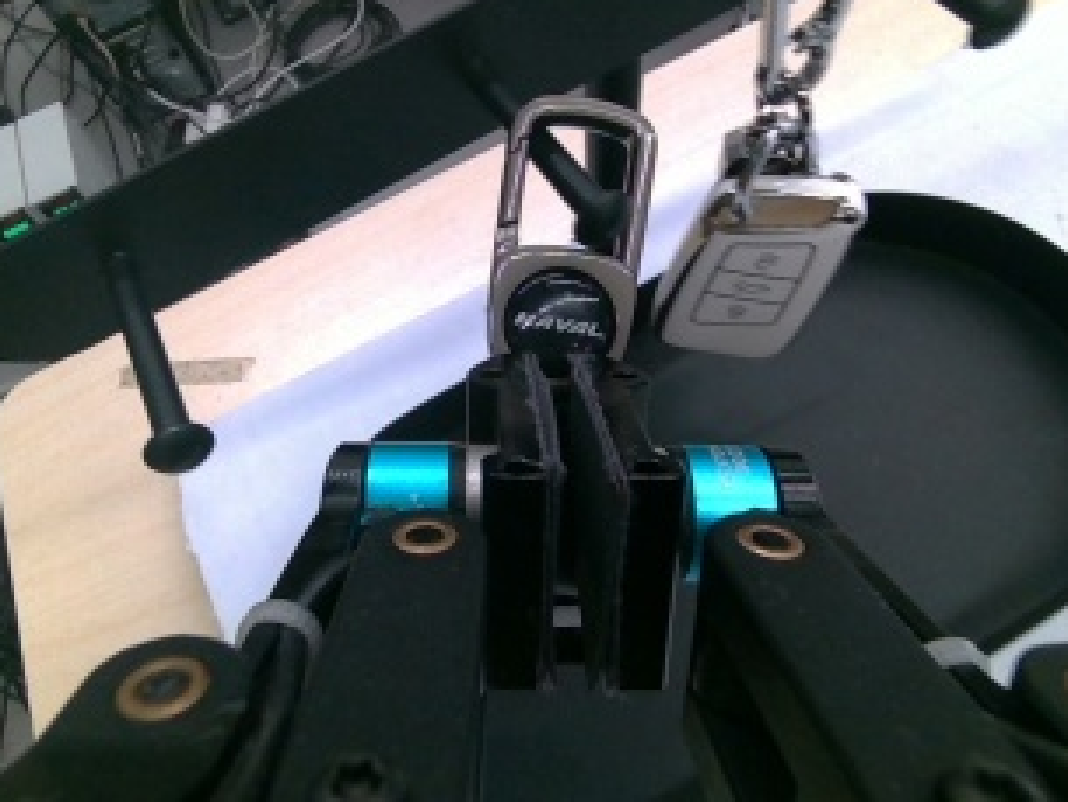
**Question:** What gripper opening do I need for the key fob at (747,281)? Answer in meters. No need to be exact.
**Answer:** around 0.04 m

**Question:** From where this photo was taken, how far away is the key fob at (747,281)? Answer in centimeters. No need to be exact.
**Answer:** around 19 cm

